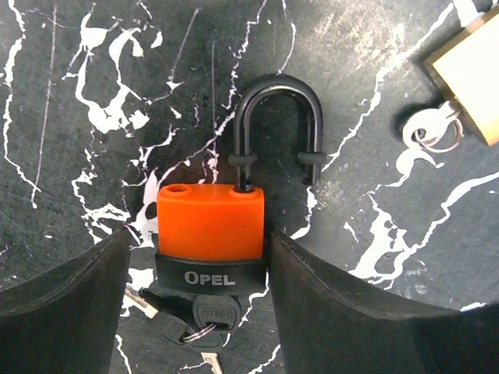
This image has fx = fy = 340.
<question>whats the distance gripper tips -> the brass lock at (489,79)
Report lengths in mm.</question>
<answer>The brass lock at (489,79) is 119 mm away.</answer>
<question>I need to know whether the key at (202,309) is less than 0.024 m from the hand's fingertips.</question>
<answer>No.</answer>
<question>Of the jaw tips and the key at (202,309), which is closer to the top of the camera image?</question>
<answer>The jaw tips are closer to the top edge than the key at (202,309).</answer>
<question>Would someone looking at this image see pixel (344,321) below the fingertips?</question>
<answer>Yes.</answer>
